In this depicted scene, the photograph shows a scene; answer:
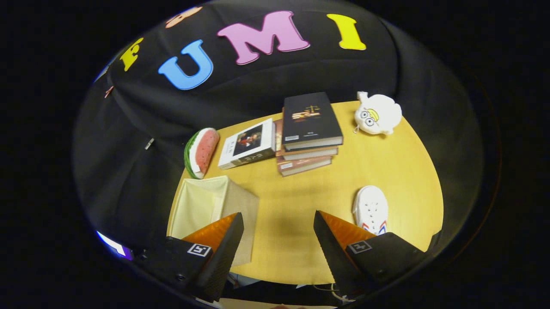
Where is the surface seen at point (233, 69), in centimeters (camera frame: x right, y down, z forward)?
(-23.0, -52.9, 54.9)

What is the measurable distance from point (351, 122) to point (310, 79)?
35.0 cm

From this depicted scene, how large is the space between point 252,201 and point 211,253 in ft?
1.136

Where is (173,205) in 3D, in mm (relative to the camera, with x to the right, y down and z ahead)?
(-577, 284, 571)

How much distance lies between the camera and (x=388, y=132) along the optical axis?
368mm

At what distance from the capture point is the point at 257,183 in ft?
1.601

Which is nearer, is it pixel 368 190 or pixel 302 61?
pixel 368 190

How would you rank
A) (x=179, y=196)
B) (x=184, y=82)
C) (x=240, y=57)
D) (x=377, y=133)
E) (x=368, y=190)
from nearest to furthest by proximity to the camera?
(x=368, y=190), (x=179, y=196), (x=377, y=133), (x=240, y=57), (x=184, y=82)

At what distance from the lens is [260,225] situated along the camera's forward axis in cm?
39.0

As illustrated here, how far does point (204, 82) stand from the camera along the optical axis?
588 millimetres

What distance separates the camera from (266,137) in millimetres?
496

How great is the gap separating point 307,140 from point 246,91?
546mm

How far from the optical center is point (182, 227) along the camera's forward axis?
0.313 metres

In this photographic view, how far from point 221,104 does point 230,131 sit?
20.8 cm

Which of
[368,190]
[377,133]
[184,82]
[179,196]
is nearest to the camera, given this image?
[368,190]

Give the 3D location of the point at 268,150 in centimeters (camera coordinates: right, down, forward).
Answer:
(-3.4, -3.7, 46.7)

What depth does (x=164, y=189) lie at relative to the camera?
2.707ft

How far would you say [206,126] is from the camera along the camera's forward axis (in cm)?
85.4

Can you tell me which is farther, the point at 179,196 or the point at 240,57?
the point at 240,57

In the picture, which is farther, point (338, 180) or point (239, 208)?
point (338, 180)

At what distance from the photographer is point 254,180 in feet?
1.643

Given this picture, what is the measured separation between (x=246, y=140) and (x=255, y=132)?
0.167 feet

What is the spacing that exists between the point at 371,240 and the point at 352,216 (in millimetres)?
297
